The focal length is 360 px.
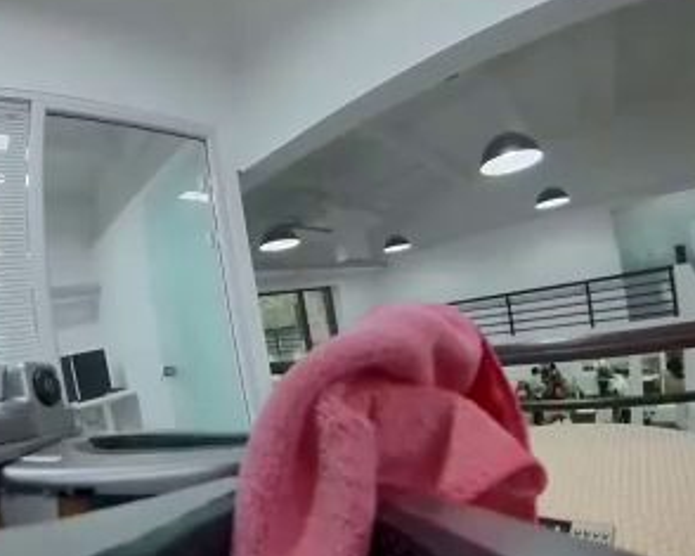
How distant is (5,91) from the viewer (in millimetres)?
1153

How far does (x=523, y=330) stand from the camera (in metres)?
7.25

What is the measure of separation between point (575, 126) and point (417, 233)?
3790 millimetres

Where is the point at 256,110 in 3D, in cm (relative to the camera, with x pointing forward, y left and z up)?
(217.6, 57.1, 110.0)

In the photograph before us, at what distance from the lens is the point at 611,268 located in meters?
6.31

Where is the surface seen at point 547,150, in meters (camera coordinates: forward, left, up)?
(6.223, -3.752, 2.408)

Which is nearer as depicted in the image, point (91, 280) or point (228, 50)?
point (91, 280)

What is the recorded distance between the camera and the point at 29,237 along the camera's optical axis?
1196 millimetres

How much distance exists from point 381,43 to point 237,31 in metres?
1.39

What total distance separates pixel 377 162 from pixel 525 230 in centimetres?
348.9

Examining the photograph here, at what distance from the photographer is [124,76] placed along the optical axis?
1.66 meters

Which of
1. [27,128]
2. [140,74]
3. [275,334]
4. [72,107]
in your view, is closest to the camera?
[27,128]

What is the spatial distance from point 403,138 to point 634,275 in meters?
5.01

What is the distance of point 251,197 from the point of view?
572.9cm

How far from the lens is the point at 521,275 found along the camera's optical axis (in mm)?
7227

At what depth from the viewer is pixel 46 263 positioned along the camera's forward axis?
1237mm

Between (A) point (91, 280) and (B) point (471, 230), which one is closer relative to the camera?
(A) point (91, 280)
